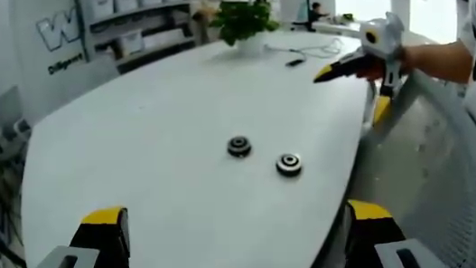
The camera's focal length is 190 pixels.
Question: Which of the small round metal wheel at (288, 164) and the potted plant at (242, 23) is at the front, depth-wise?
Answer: The small round metal wheel

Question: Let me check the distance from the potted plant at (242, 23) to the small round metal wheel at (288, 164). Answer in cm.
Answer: 77.2 cm

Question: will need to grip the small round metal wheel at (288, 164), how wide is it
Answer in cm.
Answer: 4.1 cm

